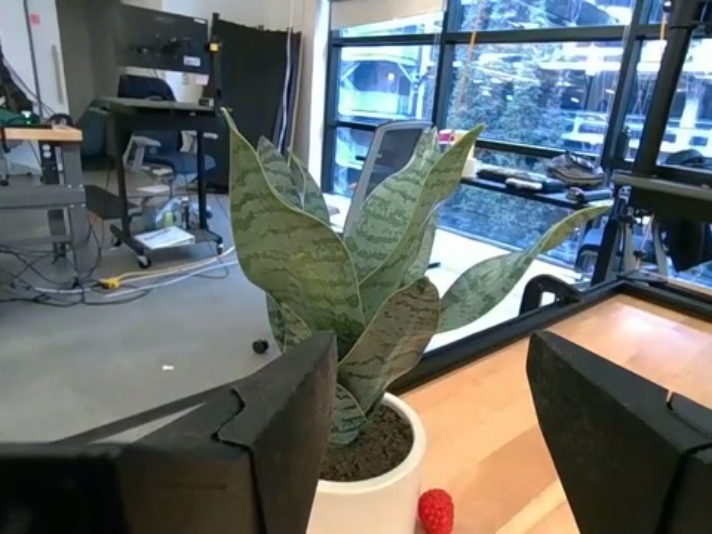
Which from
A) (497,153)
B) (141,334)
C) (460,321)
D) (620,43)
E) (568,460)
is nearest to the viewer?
(568,460)

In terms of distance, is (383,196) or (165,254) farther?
(165,254)

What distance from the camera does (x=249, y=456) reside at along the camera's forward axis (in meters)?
0.063

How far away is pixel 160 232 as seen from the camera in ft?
11.177

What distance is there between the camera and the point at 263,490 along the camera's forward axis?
0.068 meters

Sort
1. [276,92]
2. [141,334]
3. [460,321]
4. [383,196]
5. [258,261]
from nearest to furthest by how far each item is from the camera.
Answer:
[258,261] < [460,321] < [383,196] < [141,334] < [276,92]

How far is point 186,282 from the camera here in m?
3.060

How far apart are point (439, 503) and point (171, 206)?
349.8 centimetres

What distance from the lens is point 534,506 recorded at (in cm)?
32.3

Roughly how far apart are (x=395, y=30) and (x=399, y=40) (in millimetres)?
105

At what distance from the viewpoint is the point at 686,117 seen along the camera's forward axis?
2870mm

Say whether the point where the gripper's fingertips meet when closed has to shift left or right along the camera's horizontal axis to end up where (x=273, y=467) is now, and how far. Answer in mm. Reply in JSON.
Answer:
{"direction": "left", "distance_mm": 30}

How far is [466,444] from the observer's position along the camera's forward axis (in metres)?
0.383

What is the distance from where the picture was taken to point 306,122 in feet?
15.135

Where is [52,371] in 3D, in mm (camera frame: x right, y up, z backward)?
(-1252, -434, -2055)

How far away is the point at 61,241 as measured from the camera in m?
2.757

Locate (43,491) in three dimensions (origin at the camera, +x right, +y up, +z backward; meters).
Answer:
(-0.024, -0.017, -0.037)

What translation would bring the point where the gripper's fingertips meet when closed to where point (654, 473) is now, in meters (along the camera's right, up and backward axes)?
(0.022, -0.007, 0.048)

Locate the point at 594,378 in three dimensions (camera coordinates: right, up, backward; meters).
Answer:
(0.040, -0.019, -0.077)

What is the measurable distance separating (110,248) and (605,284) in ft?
11.272

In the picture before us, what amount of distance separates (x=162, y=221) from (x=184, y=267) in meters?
0.455

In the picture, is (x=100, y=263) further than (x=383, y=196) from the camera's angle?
Yes

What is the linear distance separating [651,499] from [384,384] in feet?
0.622

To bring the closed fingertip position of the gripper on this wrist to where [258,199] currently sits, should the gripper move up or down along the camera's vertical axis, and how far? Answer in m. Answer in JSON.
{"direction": "up", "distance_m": 0.044}

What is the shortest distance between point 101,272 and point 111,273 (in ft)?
0.223

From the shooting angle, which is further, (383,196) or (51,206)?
(51,206)

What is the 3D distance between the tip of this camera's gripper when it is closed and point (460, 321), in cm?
12.0
